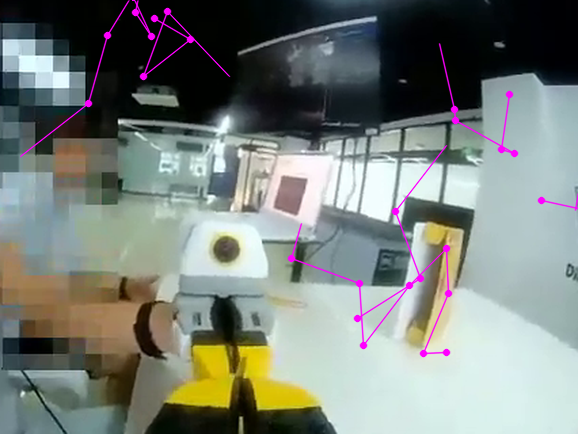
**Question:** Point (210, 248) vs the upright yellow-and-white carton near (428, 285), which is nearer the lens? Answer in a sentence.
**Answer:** Point (210, 248) is the nearer one.

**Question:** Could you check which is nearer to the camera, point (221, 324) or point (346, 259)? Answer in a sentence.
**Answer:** The closer one is point (221, 324).

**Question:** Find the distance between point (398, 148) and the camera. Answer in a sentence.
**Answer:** I'd estimate 422.4 cm.

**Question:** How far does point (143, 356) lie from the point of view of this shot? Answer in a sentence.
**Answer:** Its depth is about 33.1 cm.

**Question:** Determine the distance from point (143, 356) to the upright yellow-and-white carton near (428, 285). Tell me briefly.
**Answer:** Approximately 52.6 cm.

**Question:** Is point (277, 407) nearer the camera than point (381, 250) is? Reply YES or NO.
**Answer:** YES

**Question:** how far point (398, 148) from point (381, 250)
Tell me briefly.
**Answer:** Close to 258.6 cm.

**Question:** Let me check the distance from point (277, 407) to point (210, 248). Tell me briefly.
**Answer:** Just about 17.0 cm.

